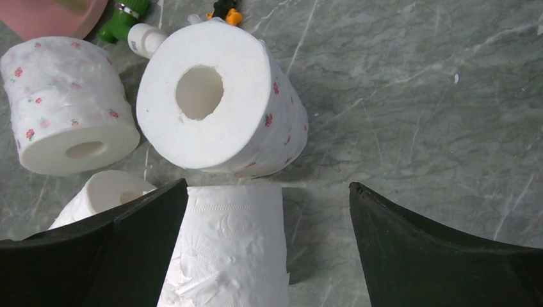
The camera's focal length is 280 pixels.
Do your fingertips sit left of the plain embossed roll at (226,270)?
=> nope
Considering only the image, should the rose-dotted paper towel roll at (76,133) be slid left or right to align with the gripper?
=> right
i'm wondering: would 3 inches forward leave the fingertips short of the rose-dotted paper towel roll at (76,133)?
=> yep
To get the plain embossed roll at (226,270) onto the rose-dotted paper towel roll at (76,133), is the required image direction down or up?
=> up
